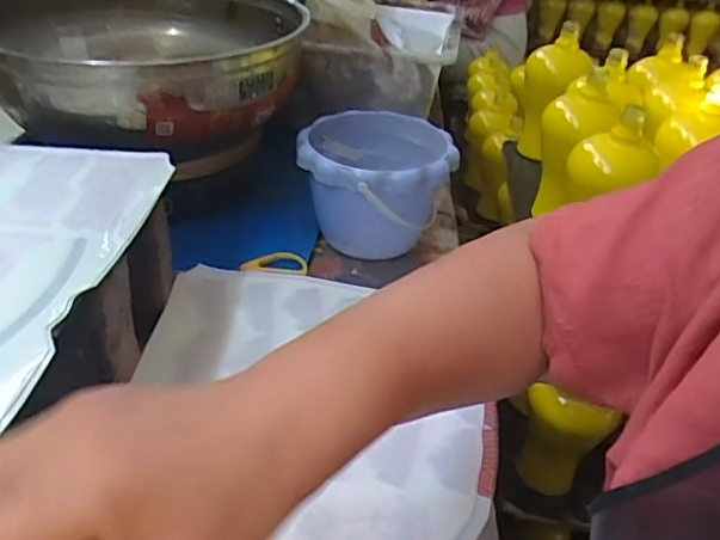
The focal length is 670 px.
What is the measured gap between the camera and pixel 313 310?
61.7cm

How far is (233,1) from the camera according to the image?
798 millimetres

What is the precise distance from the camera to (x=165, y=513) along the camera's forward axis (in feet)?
0.67

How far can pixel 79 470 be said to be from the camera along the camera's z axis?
20.0 centimetres

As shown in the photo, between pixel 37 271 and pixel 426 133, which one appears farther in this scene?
pixel 426 133

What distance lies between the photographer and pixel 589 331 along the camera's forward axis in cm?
32.9

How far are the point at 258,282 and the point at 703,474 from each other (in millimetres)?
443

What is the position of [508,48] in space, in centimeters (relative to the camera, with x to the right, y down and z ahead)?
(51.6, -77.2, 231.9)

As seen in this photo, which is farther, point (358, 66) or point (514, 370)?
point (358, 66)

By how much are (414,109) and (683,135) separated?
1.124ft

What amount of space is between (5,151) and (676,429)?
533mm

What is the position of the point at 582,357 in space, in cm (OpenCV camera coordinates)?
(11.4, 4.5, 34.2)

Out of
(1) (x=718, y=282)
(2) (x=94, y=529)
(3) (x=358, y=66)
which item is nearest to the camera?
(2) (x=94, y=529)

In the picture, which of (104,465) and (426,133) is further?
(426,133)

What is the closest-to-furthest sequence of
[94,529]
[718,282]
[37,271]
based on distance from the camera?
[94,529] < [718,282] < [37,271]

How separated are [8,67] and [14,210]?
0.17 meters

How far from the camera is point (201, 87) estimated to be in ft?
1.91

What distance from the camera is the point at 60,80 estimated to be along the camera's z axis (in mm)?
548

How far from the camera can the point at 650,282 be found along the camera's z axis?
0.29 m

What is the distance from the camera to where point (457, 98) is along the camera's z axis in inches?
91.93

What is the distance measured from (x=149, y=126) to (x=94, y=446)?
43.3 centimetres

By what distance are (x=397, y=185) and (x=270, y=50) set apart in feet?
0.56

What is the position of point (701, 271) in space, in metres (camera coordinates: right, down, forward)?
(0.136, 0.001, 0.265)
